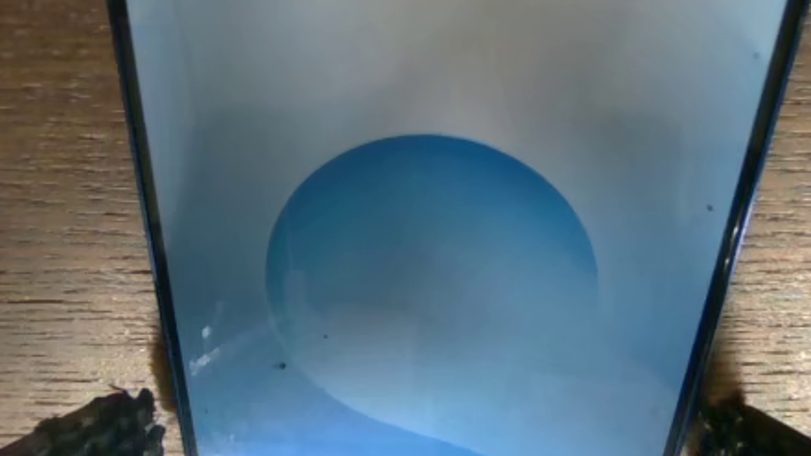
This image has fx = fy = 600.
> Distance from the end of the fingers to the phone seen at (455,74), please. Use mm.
56 mm
